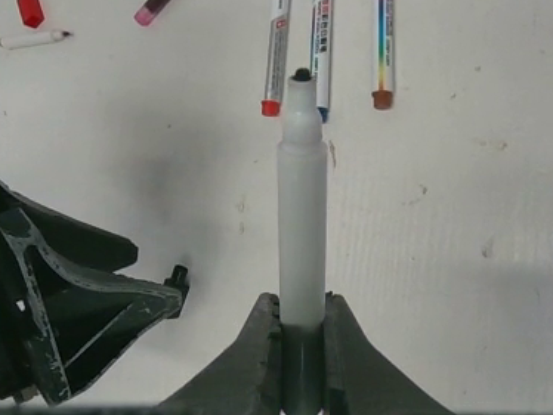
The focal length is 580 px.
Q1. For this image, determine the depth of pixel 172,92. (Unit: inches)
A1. 15.3 inches.

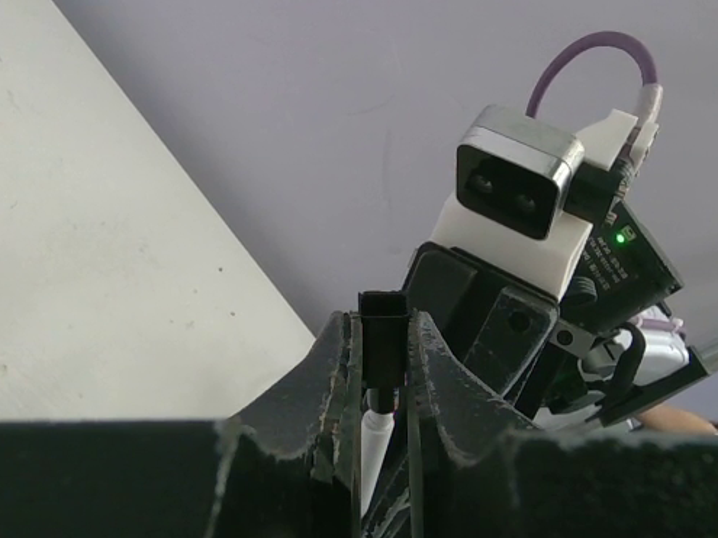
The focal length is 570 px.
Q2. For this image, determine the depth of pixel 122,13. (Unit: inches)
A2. 29.4 inches.

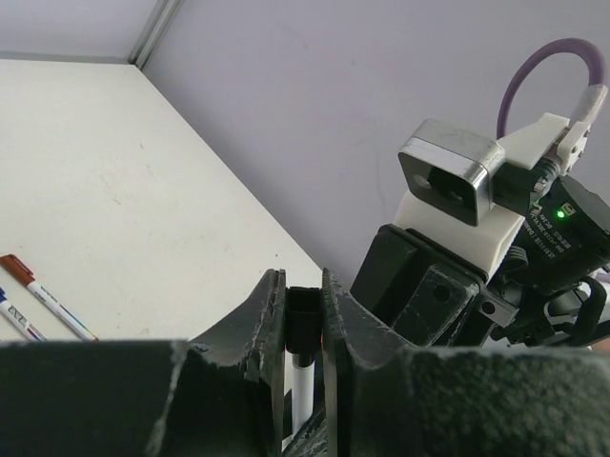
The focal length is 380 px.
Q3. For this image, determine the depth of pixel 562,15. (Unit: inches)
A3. 20.6 inches.

